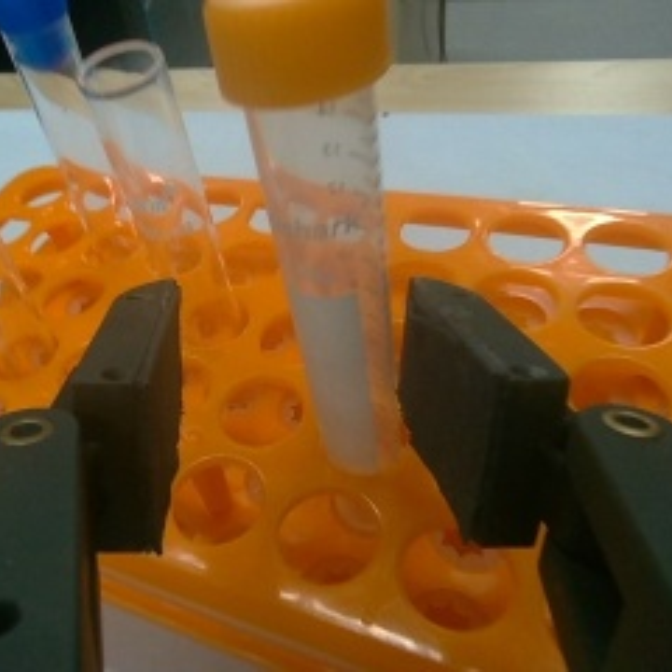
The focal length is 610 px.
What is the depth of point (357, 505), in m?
0.114
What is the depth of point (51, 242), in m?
0.196
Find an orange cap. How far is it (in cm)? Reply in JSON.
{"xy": [301, 49], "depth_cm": 6.4}
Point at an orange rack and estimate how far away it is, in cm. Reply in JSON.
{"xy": [317, 572], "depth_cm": 10.8}
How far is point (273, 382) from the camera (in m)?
0.136
